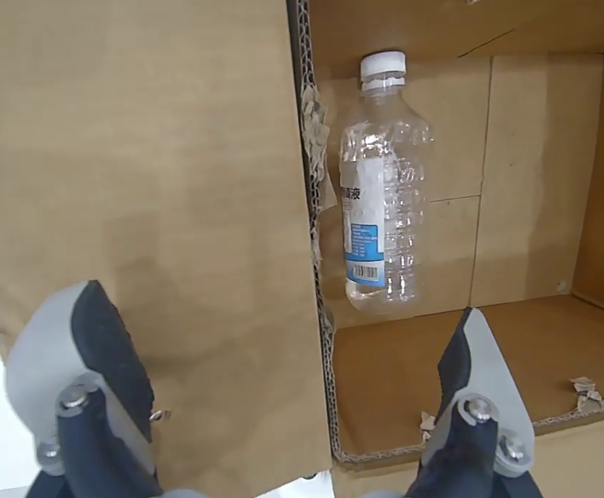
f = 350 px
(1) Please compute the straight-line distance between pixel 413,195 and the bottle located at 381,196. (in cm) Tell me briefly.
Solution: The real-world distance between pixel 413,195 and the bottle located at 381,196 is approximately 2 cm.
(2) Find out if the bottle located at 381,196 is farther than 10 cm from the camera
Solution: yep
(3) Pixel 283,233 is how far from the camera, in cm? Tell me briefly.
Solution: In camera coordinates, pixel 283,233 has a depth of 14 cm.
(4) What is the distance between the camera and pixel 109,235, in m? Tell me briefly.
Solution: Pixel 109,235 appears at a camera distance of 0.13 m.
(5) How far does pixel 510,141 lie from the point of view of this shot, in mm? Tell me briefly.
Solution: The distance from the camera to pixel 510,141 is 318 mm.
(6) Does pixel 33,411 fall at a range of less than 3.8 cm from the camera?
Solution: nope
